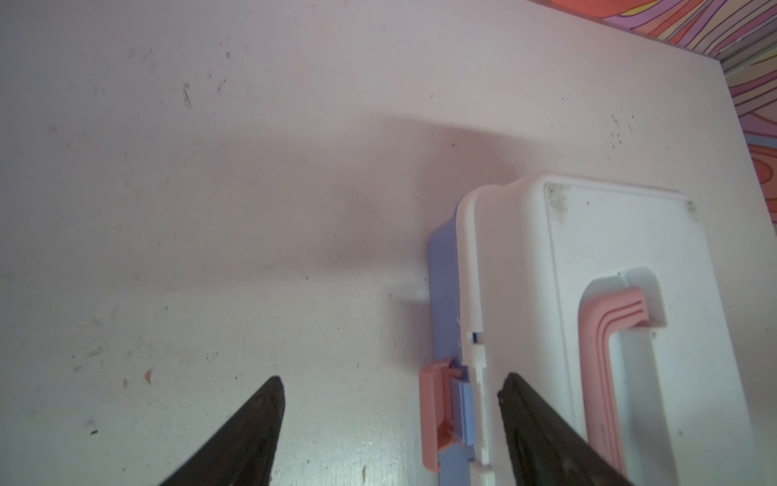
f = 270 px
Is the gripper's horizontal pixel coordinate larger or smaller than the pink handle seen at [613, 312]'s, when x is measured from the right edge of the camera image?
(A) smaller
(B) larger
B

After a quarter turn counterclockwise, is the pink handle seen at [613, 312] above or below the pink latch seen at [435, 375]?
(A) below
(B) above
B

